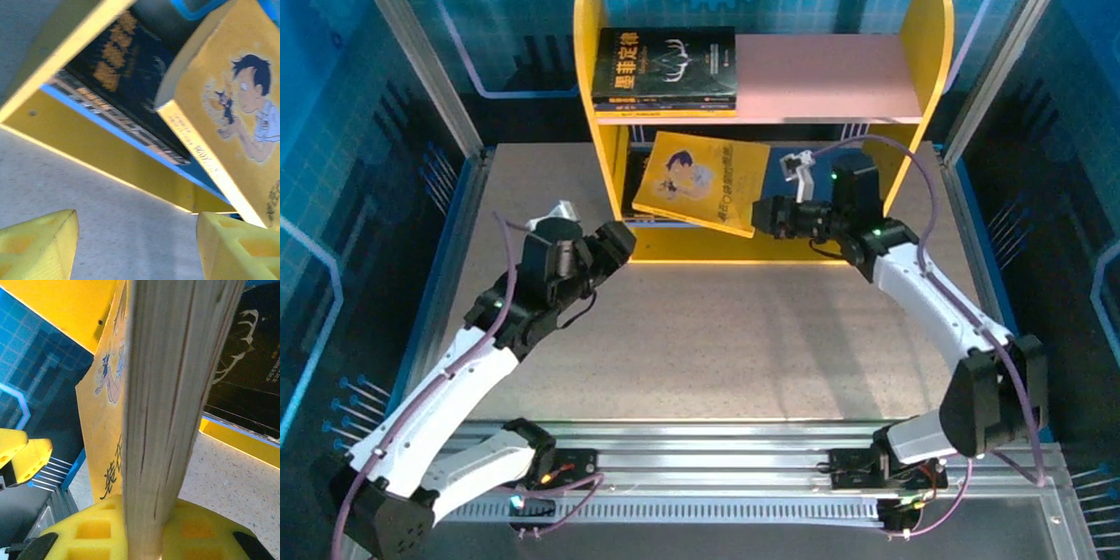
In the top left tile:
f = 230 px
- Left or right of the claw is the black book @ x=117, y=70? Answer in a sentence.
- In the photo, the black book @ x=117, y=70 is found to the left of the gripper.
- Estimate how much forward motion is left before the fingertips draw level with the black book @ x=117, y=70. (Unit: centimetres) Answer in a sentence.
- In the pointing direction, the distance still to close between the jaws and the black book @ x=117, y=70 is 18.9 cm.
- how far is the black book @ x=117, y=70 off the gripper line vertically in the hand cam
(Unit: centimetres) Answer in a sentence.
- According to the wrist camera, the black book @ x=117, y=70 sits relative to the claw's center line at 2.7 cm up.
